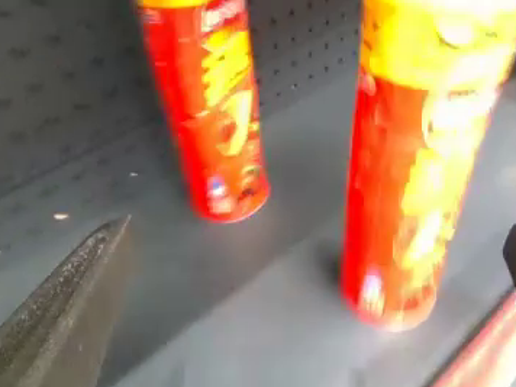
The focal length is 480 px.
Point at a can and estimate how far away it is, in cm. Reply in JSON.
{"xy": [193, 26], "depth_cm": 26.8}
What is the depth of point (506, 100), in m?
0.534
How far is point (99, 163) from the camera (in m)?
0.395
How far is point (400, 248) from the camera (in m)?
0.263
